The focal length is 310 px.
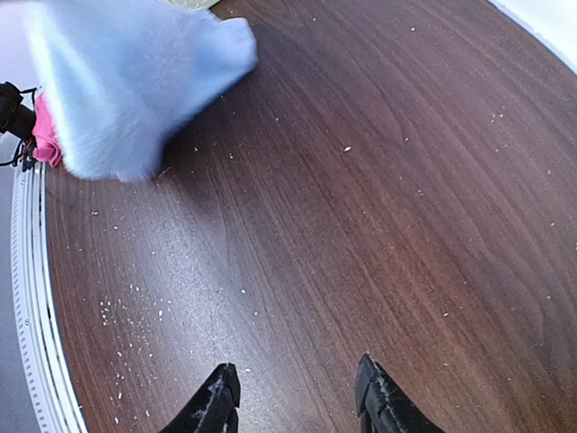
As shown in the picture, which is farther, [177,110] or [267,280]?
[177,110]

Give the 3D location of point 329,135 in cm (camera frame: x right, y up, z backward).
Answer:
(3.3, 7.1, -27.0)

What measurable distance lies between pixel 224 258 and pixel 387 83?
226mm

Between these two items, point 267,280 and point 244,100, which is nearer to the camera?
point 267,280

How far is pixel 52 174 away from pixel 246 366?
1.456 ft

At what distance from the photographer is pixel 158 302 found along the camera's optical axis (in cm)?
26.7

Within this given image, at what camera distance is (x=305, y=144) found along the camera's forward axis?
0.274 meters

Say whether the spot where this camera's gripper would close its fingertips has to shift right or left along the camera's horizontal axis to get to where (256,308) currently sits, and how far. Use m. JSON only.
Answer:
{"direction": "left", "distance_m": 0.031}

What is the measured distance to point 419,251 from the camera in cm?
21.8

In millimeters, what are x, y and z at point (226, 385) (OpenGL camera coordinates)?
(-20, -52, -82)

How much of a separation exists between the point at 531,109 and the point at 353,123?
182 millimetres

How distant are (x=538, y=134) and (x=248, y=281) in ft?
0.973

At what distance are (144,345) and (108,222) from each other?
0.153 m

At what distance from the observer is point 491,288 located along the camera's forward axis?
0.633ft

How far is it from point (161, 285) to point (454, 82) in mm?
347

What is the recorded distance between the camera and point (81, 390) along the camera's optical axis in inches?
10.29

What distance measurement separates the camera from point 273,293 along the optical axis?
24.0cm

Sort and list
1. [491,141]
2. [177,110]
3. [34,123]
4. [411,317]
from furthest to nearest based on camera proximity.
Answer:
1. [34,123]
2. [177,110]
3. [491,141]
4. [411,317]

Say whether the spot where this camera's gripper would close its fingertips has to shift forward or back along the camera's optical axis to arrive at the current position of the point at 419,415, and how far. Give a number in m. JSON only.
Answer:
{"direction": "back", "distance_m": 0.034}

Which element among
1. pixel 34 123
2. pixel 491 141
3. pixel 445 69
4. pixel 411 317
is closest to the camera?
pixel 411 317

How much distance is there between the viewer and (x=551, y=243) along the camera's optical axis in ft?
0.609

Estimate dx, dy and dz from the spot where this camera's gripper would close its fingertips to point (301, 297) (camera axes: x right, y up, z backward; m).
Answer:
(0.005, -0.010, -0.141)

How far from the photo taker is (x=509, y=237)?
0.199m

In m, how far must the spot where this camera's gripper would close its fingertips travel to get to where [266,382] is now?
0.150

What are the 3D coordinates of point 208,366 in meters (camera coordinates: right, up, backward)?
(-0.072, -0.131, -0.234)

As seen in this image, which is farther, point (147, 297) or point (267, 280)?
point (147, 297)

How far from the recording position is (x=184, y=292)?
0.262 m
